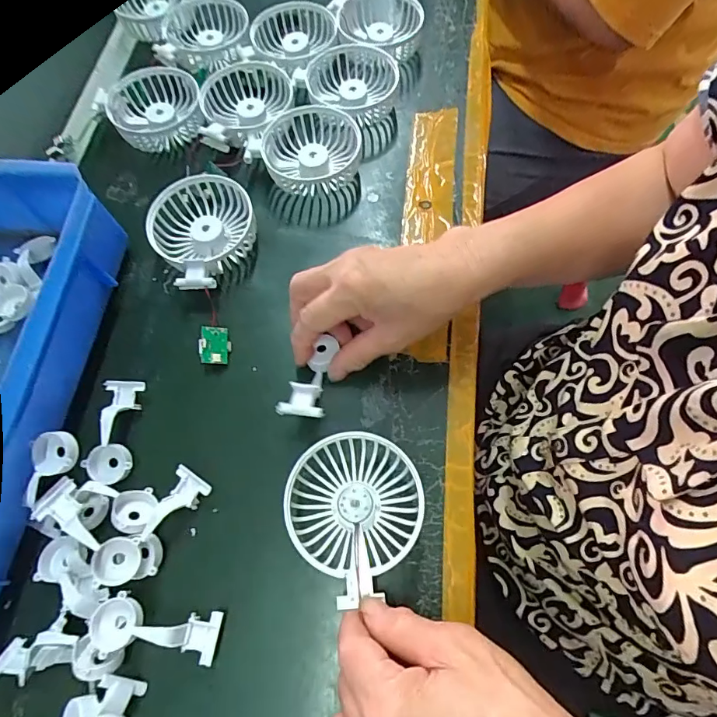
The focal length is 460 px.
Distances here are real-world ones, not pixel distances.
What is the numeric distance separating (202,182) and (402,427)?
0.266m

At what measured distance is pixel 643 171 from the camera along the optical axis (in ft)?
1.094

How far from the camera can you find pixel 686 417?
8.32 inches

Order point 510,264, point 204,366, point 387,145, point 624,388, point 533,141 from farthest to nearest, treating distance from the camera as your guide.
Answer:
1. point 533,141
2. point 387,145
3. point 204,366
4. point 510,264
5. point 624,388

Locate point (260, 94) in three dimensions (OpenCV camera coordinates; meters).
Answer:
(-0.097, -0.260, 0.455)

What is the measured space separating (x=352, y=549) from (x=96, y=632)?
162 millimetres

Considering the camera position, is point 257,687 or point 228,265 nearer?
point 257,687

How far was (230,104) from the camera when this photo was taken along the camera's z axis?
1.459 ft

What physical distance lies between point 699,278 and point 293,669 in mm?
319

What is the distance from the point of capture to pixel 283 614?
308 millimetres

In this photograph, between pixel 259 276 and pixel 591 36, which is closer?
pixel 259 276

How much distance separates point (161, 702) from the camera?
28.6cm

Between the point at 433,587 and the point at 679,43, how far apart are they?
679 millimetres

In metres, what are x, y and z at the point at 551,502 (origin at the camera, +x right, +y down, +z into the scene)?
(0.132, 0.099, 0.316)

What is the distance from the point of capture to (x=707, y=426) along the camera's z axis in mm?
203

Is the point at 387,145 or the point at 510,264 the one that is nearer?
the point at 510,264

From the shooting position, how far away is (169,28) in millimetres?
453

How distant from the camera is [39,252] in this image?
0.382m

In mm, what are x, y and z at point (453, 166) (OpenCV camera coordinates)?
(89, -179, 431)

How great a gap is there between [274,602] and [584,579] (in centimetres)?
20.8

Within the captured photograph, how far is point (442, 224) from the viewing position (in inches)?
16.08

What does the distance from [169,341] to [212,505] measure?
133 mm

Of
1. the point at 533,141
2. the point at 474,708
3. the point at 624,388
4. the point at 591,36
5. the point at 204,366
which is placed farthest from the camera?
the point at 533,141
